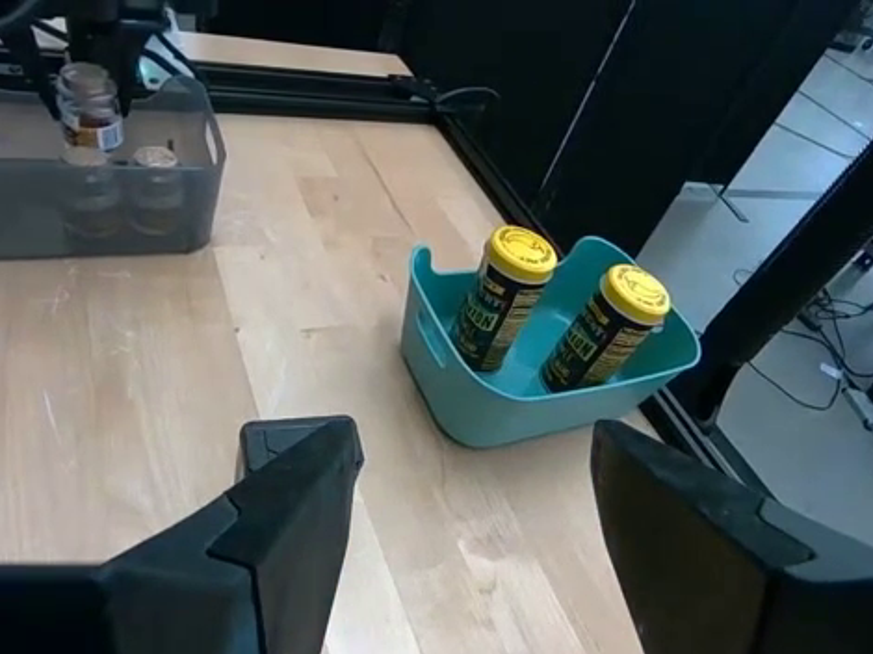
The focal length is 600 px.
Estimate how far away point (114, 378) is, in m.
0.379
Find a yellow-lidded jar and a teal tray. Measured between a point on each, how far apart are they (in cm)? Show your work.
Yellow-lidded jar: pixel (517, 266), depth: about 39.4 cm
Teal tray: pixel (493, 409), depth: about 37.3 cm
Difference across the image: about 9.3 cm
Depth difference = 39.4 - 37.3 = 2.1 cm
Distance = sqrt(difference across the image^2 + depth difference^2) = sqrt(9.3^2 + 2.1^2) = 9.5 cm
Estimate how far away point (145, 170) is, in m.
0.417
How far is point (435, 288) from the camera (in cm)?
45.2
